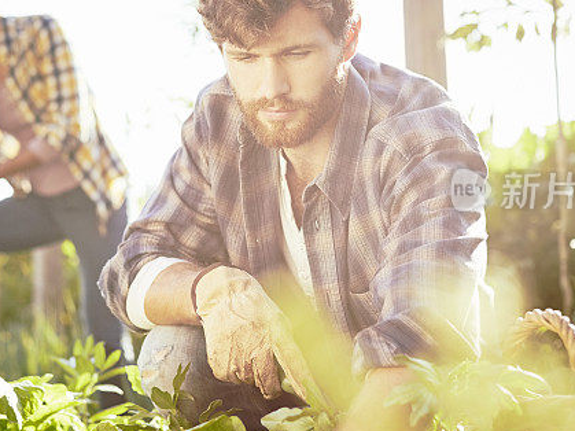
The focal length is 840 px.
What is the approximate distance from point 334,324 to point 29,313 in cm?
751

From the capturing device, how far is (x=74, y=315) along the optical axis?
215 inches

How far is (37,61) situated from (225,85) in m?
1.41

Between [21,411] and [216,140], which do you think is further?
[216,140]

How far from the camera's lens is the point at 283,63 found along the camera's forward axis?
150 centimetres

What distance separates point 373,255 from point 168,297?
0.40 m

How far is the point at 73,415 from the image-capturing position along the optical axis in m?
1.33

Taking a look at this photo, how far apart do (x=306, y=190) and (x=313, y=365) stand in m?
0.46

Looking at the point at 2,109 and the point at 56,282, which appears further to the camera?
the point at 56,282

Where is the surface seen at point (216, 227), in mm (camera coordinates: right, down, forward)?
(-156, 25, 1839)

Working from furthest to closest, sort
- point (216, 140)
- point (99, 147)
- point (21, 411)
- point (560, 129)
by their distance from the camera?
point (99, 147), point (560, 129), point (216, 140), point (21, 411)

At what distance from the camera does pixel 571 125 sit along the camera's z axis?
3.42 m

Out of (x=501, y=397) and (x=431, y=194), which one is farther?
(x=431, y=194)

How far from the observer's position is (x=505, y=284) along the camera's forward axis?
3152mm

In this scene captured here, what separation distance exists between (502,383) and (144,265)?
940mm

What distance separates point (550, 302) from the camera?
11.0 feet

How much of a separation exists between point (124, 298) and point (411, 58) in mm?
937

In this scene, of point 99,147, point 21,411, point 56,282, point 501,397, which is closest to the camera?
point 501,397

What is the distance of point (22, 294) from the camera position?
1008 cm

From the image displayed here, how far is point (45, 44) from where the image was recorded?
2963mm

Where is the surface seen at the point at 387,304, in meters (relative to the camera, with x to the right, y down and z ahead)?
(0.14, 0.13, 1.23)

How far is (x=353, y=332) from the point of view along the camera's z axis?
5.45ft

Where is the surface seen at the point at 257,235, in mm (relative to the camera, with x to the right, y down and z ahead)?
(-63, 41, 1749)
